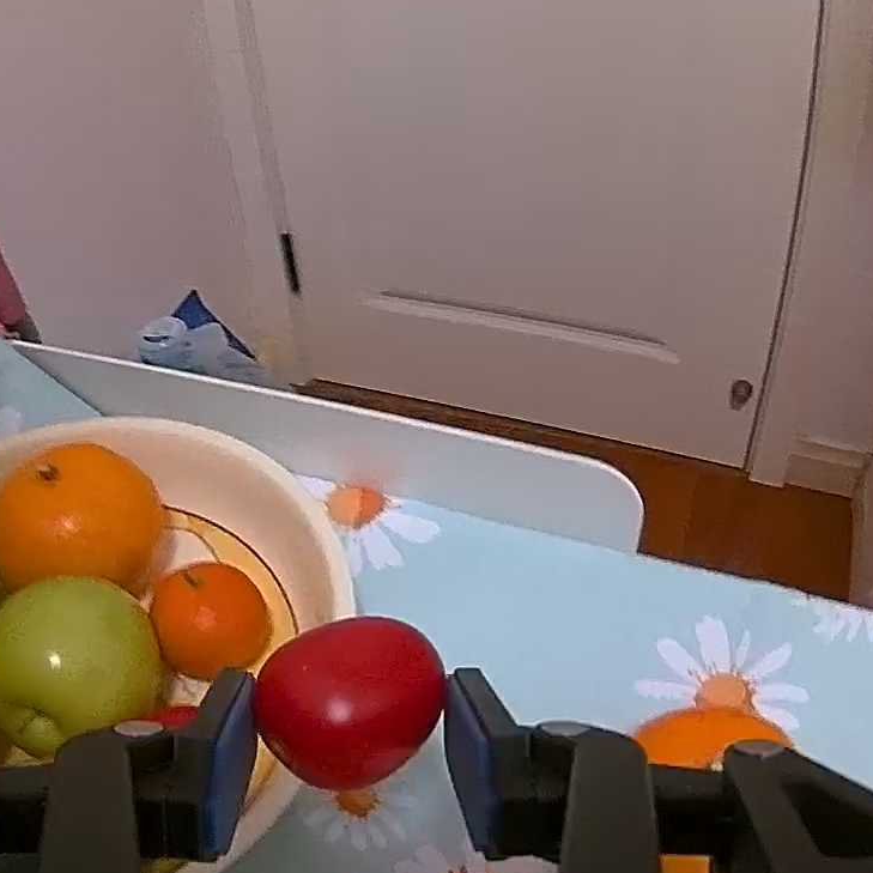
Going by the picture, should the fruit bowl at pixel (x=235, y=505) be shifted left or right to make it less off-centre?
[a] right
[b] left
Answer:
[a]
If a cursor that belongs on the orange at pixel (x=82, y=511) sat on the small red fruit at pixel (x=347, y=701) instead, which way would it be off, right or left?
[a] right
[b] left
Answer:
[a]
Using pixel coordinates with the origin at the top-left corner, does the orange at pixel (x=82, y=511) have a smaller x value than the small red fruit at pixel (x=347, y=701)?
[a] no
[b] yes
Answer:
[b]
Would the orange at pixel (x=82, y=511) lead if the small red fruit at pixel (x=347, y=701) and the orange at pixel (x=82, y=511) got reeled in toward the camera together?
[a] yes
[b] no
Answer:
[b]
If someone wrongly assumed the orange at pixel (x=82, y=511) and the small red fruit at pixel (x=347, y=701) were equally far from the camera, would they underestimate or overestimate how big the orange at pixel (x=82, y=511) is compared with the small red fruit at pixel (x=347, y=701)?
[a] underestimate
[b] overestimate
Answer:
[a]
Suppose the wrist-camera picture is spun 180 degrees. Of the orange at pixel (x=82, y=511) or the small red fruit at pixel (x=347, y=701), which ends up closer to the image's bottom?
[a] the orange
[b] the small red fruit
Answer:
[a]
